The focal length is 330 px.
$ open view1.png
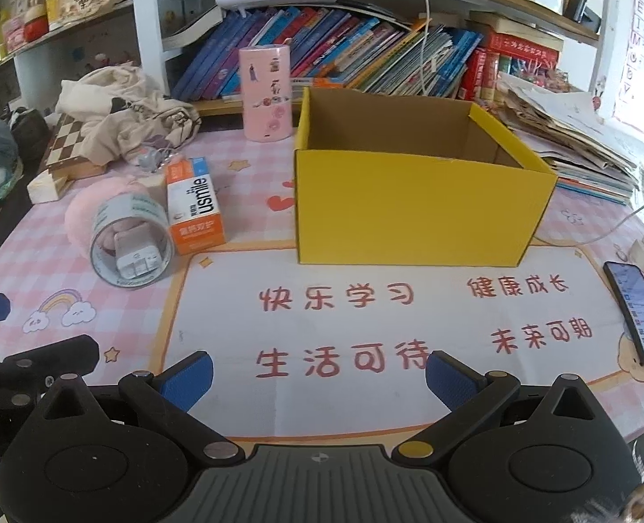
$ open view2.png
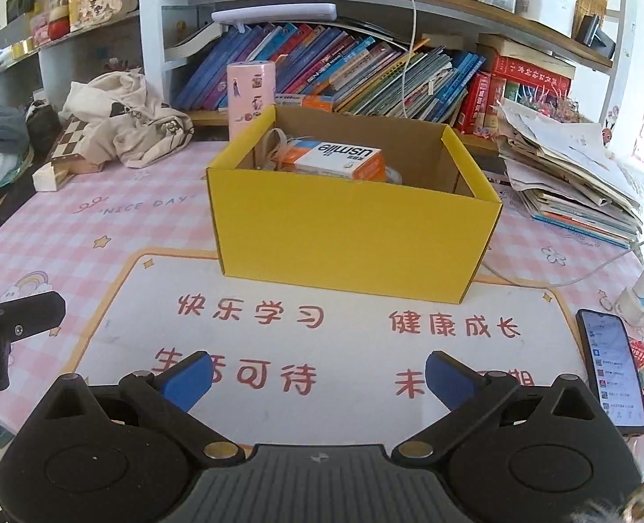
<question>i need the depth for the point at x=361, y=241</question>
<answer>27.3 centimeters, roughly.</answer>
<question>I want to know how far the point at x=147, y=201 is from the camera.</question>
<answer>Its depth is about 42.7 centimeters.</answer>
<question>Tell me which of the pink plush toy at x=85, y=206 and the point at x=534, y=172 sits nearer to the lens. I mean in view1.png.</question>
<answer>Closer: the point at x=534, y=172</answer>
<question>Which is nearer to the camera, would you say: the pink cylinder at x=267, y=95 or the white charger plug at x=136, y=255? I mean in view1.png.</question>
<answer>The white charger plug is nearer the lens.</answer>
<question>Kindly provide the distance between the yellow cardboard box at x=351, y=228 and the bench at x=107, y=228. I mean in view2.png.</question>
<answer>Straight line: 33.1 centimeters.</answer>
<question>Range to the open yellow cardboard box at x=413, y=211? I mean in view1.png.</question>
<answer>27.2 centimeters.</answer>
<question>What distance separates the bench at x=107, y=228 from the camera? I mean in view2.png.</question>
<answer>Close to 37.8 centimeters.</answer>
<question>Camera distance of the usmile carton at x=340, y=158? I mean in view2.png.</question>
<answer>The depth is 34.5 centimeters.</answer>
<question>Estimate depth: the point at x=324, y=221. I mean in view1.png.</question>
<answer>28.1 centimeters or so.</answer>
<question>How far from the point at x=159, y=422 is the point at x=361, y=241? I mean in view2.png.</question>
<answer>~22.9 centimeters</answer>
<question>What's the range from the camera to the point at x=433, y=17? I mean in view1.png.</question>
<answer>Estimated at 54.3 centimeters.</answer>
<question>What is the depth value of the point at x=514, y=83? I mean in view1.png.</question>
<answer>The point at x=514, y=83 sits about 55.2 centimeters away.</answer>
